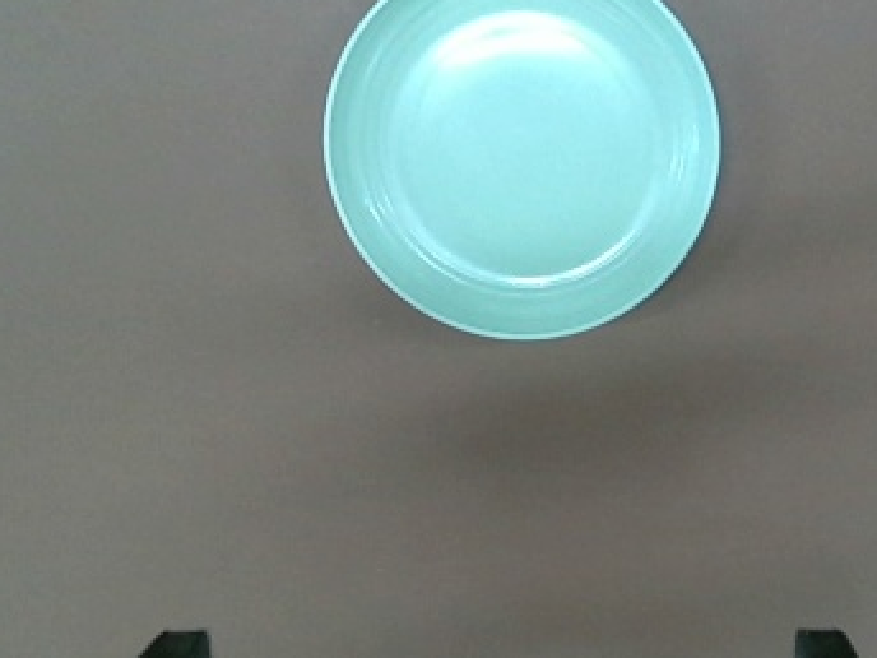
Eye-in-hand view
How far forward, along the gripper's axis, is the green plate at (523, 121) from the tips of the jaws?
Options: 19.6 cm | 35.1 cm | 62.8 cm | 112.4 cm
35.1 cm
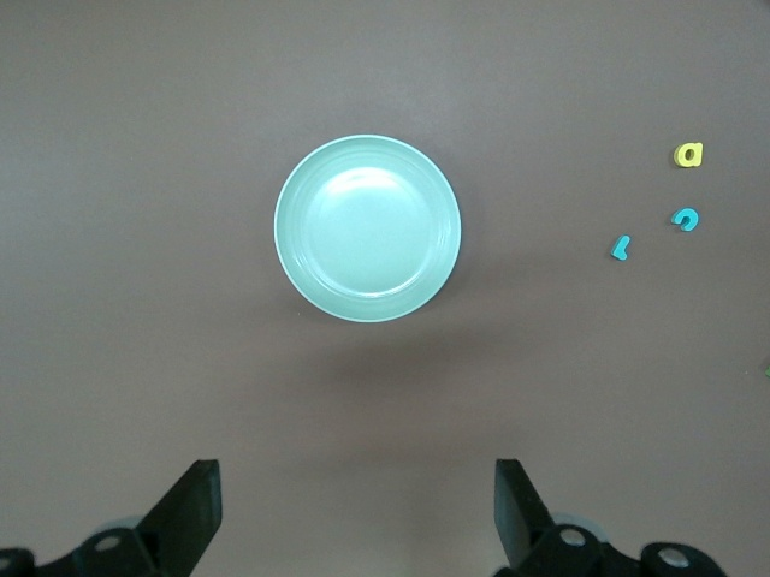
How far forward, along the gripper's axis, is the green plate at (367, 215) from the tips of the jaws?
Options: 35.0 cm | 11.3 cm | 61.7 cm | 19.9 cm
35.0 cm
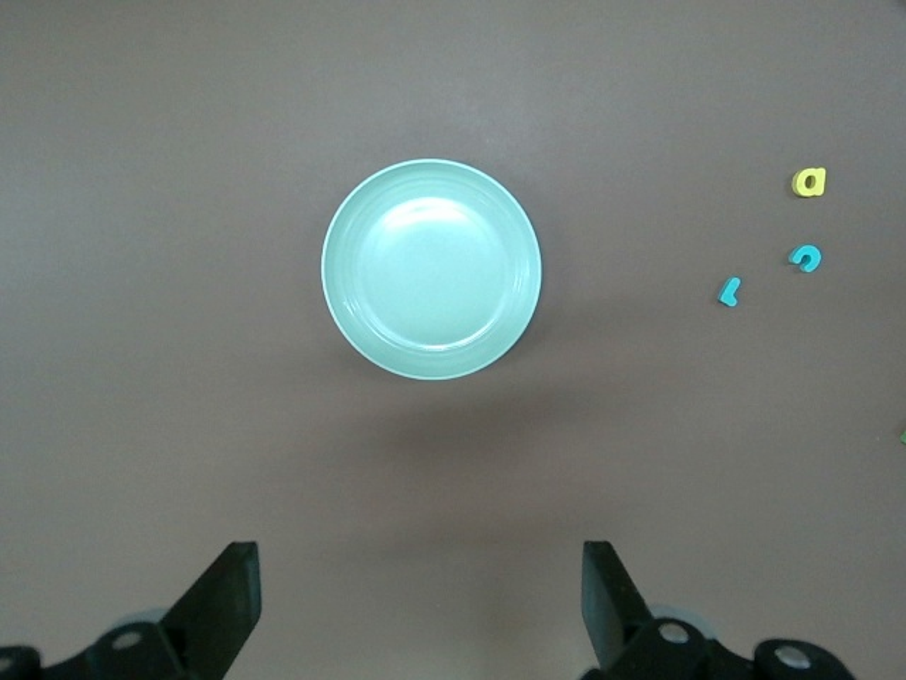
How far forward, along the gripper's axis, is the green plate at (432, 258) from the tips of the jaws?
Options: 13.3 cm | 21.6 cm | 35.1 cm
35.1 cm
